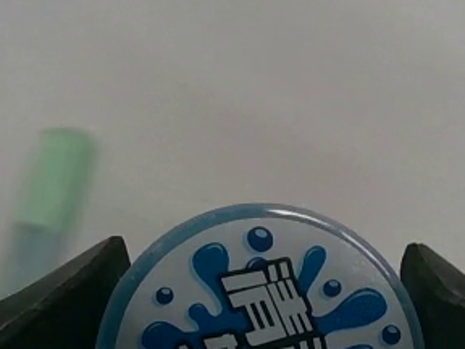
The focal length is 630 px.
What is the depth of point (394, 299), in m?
0.118
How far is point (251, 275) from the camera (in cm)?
11.4
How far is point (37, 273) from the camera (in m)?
0.285
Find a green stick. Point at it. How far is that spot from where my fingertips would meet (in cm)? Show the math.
Where the fingertips would meet: pixel (265, 258), depth ≈ 14.9 cm
Green stick: pixel (55, 178), depth ≈ 29.6 cm
Forward = object depth − fingertip depth = 29.6 − 14.9 = 14.7 cm
Right of the fingertips ≈ -10.5 cm
Down from the fingertips ≈ -2.1 cm
Straight-line distance = √(forward² + right² + down²) = √(14.7² + (-10.5)² + (-2.1)²) = 18.2 cm
